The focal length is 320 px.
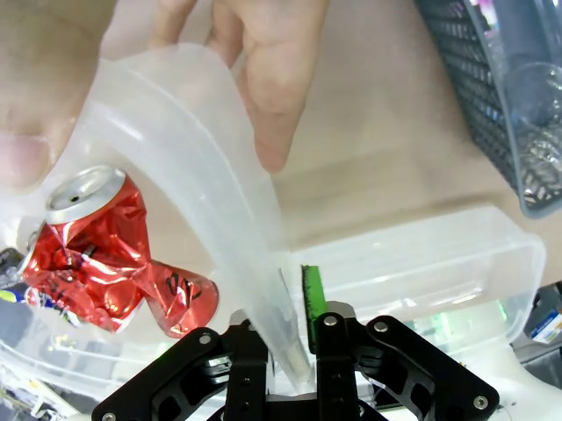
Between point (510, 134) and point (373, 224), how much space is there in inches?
8.20

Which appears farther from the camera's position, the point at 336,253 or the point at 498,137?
the point at 336,253

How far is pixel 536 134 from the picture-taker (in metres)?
0.256

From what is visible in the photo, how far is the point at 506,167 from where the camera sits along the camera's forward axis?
0.220 meters

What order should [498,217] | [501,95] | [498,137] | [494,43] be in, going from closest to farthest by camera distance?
[501,95], [498,137], [494,43], [498,217]

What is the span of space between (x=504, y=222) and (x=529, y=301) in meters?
0.110

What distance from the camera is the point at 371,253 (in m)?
0.349

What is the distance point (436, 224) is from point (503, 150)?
154mm

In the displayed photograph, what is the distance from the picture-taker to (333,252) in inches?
14.74

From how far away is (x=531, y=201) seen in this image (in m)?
0.212

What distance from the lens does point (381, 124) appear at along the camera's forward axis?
11.91 inches

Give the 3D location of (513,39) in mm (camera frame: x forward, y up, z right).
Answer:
(228, 183, 239)

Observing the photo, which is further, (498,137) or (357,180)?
(357,180)

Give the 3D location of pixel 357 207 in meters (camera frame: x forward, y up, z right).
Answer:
(0.359, 0.011, 0.088)

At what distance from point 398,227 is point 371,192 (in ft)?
0.202

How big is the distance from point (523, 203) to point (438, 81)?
0.475ft

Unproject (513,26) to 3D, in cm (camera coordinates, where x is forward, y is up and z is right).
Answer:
(22.1, 19.5, 23.7)

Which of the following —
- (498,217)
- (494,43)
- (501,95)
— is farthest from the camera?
(498,217)

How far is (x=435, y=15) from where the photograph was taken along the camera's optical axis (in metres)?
0.207

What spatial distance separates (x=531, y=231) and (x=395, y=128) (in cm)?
26.7

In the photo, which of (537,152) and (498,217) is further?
(498,217)

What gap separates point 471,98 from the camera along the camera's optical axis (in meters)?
0.234

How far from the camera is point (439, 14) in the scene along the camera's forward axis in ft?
0.643
